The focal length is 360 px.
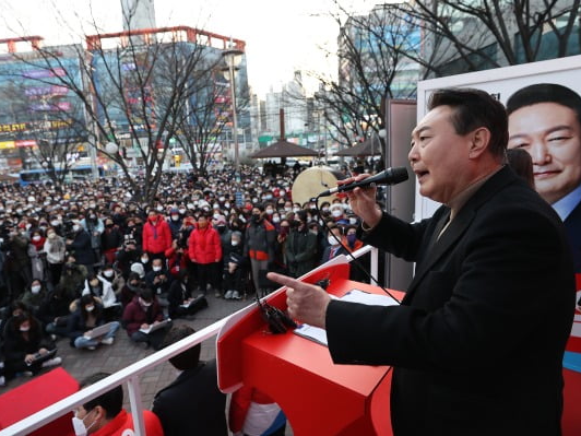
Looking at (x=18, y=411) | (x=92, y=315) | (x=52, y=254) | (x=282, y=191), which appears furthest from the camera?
(x=282, y=191)

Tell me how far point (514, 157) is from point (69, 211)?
1756cm

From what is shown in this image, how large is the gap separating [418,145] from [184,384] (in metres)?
2.05

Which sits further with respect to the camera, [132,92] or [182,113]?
[182,113]

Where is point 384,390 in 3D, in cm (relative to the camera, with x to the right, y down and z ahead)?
(44, 81, 167)

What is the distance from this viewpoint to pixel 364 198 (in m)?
1.91

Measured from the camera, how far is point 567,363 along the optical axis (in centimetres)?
267

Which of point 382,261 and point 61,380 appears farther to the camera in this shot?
point 382,261

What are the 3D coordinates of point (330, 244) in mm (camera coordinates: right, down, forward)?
(863, 568, 7737)

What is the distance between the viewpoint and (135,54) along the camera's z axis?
13648 mm

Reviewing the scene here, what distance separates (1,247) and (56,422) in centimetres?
912

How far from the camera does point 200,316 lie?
24.9 feet

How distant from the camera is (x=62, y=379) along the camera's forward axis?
11.4 feet

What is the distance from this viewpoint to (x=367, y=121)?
16214 mm

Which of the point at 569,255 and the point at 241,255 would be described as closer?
the point at 569,255

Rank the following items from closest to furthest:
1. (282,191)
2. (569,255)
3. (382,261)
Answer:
(569,255)
(382,261)
(282,191)

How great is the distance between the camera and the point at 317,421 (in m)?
1.60

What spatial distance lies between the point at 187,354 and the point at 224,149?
5269cm

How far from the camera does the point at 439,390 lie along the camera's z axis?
1.22 meters

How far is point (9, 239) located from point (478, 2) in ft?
46.2

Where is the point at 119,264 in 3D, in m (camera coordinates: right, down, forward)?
(-4.32, 1.19, 9.04)

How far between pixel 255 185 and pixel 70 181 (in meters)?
30.6

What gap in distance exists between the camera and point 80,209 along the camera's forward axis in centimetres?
1473
